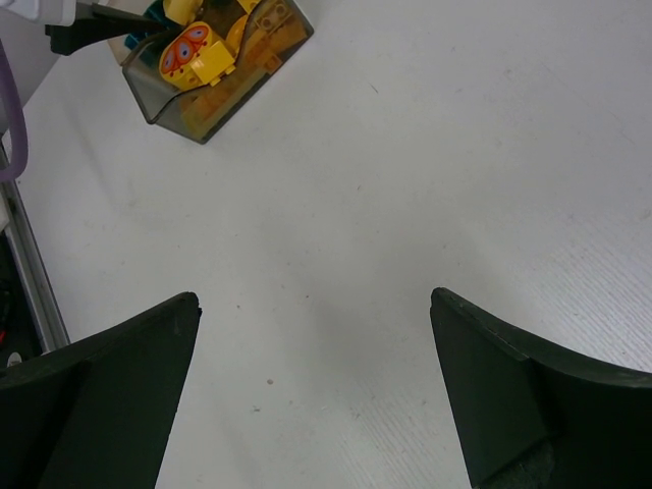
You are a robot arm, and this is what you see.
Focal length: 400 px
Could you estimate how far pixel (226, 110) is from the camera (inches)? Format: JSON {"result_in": 14.9}
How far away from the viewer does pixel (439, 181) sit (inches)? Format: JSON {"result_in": 11.4}
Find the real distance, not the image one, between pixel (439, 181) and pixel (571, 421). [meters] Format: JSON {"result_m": 0.243}
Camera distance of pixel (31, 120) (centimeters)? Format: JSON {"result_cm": 55.4}
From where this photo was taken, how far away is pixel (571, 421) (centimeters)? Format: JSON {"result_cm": 6.3}
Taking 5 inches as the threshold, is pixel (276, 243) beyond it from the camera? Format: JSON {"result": true}
